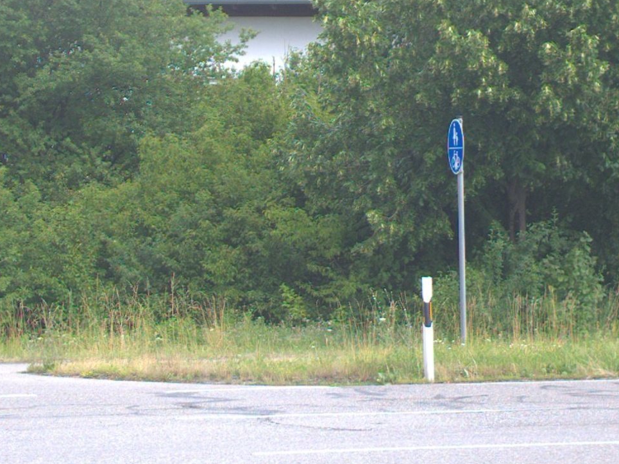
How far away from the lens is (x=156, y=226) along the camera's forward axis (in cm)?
3382

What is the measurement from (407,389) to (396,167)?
9.67 m

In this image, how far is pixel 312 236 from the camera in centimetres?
3111

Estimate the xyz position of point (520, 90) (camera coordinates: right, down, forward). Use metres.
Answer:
(2.75, -1.84, 28.71)

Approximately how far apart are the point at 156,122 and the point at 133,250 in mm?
3268

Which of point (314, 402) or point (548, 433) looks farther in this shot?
point (314, 402)

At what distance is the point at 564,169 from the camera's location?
29576mm

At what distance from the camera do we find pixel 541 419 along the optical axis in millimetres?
16647

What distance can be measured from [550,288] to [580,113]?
2969mm

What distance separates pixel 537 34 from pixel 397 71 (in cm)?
192

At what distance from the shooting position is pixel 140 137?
3595cm

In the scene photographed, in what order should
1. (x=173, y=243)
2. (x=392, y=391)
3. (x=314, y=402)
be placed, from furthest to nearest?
(x=173, y=243)
(x=392, y=391)
(x=314, y=402)

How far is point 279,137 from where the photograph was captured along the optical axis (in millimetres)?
36177

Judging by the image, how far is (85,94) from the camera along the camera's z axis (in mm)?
36007

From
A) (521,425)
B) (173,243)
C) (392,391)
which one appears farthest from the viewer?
(173,243)

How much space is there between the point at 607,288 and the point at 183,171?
7446 mm

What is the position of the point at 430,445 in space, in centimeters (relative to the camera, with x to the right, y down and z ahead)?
(79, 139, 1444)

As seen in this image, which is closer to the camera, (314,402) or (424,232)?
(314,402)

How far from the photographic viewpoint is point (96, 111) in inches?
1419

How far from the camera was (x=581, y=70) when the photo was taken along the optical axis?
92.8 feet

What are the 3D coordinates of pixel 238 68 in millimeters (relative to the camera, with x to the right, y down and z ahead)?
(-1230, -2819, 38027)

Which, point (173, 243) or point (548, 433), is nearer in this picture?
point (548, 433)

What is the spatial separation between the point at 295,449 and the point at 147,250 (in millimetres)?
18608
